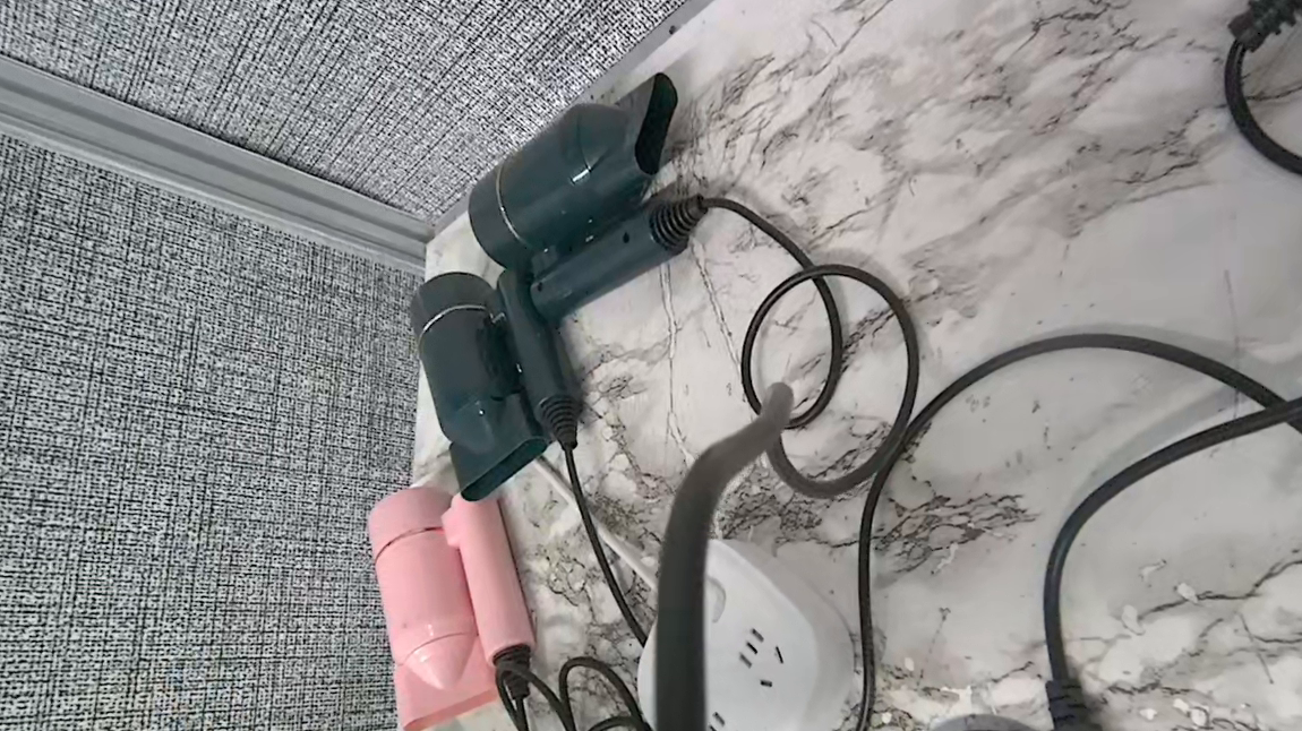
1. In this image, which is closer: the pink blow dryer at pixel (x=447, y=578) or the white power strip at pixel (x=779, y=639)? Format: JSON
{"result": "white power strip"}
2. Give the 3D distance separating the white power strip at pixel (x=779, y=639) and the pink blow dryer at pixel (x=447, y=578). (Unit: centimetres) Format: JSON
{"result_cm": 29.2}
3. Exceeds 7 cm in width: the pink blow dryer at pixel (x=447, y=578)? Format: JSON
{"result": true}
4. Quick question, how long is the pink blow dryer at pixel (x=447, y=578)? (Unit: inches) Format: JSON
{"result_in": 6.2}
